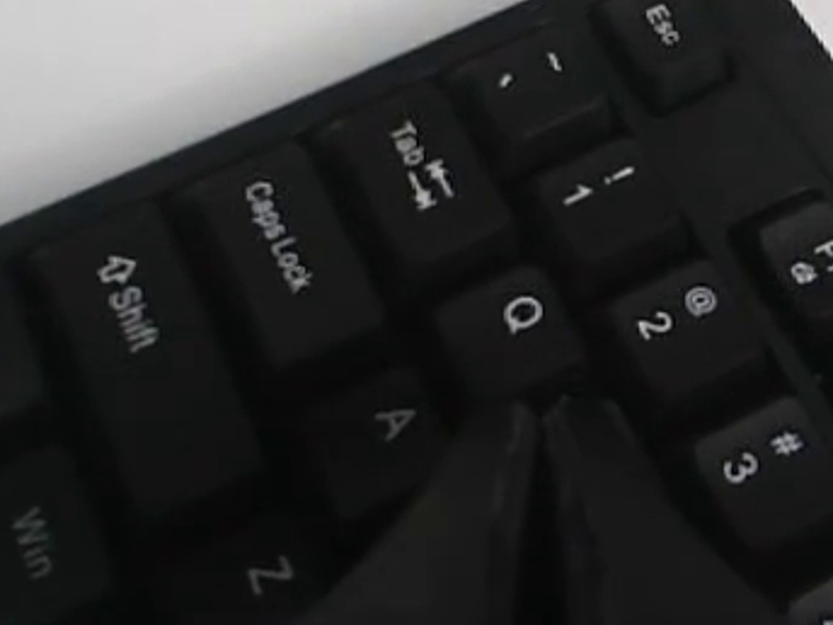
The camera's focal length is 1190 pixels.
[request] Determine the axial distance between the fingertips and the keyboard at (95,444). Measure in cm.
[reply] 1.8 centimetres along the approach axis.
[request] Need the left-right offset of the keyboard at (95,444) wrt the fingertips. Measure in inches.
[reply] It comes to 2.0 inches to the left.
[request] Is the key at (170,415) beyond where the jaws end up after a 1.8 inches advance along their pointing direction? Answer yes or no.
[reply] no
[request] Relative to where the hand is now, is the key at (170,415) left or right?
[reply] Left, as far as I can tell.
